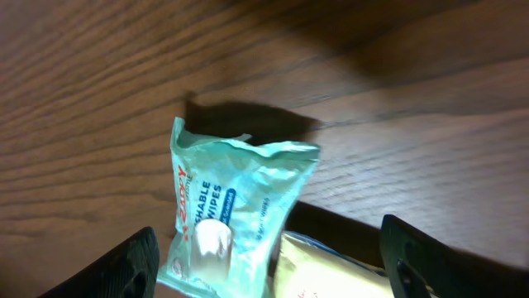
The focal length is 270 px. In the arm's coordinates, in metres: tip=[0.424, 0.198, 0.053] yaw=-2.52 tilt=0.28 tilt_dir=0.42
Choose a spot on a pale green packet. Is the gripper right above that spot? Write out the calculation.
Pale green packet: at (240, 180)
Spot straight below the gripper: (280, 200)
Gap right in the picture ≈ -0.020 m
Gap up in the picture ≈ 0.007 m
Picture right, in the arm's axes = (cos(yaw), sin(yaw)) = (cos(-2.52), sin(-2.52)) = (-0.813, -0.582)
Picture up, in the arm's axes = (-sin(yaw), cos(yaw)) = (0.582, -0.813)
Move = gap right × picture right + gap up × picture up = -0.020 × (-0.813, -0.582) + 0.007 × (0.582, -0.813) = (0.020, 0.006) m
Goal = tip + move = (0.424, 0.198) + (0.020, 0.006) = (0.444, 0.204) m
Length of the move = √(0.020² + 0.006²) = 0.021 m
Lined up (within 0.02 m)? 0.021 ≥ 0.02, so no
